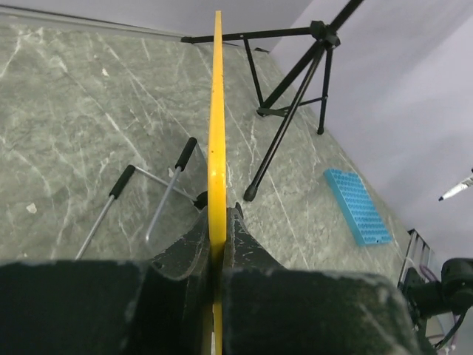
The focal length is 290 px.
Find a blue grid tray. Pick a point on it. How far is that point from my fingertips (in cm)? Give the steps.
Where the fingertips would meet: pixel (224, 213), depth: about 14.9 cm
Blue grid tray: pixel (357, 205), depth: about 66.8 cm
Forward = object depth - fingertip depth = 66.8 - 14.9 = 51.9 cm
Right of the fingertips: about 28.8 cm
Down from the fingertips: about 4.4 cm
Distance = sqrt(forward^2 + right^2 + down^2) = sqrt(51.9^2 + 28.8^2 + 4.4^2) = 59.5 cm
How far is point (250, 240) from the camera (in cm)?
9.8
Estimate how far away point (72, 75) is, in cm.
40.6
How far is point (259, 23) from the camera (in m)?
0.795
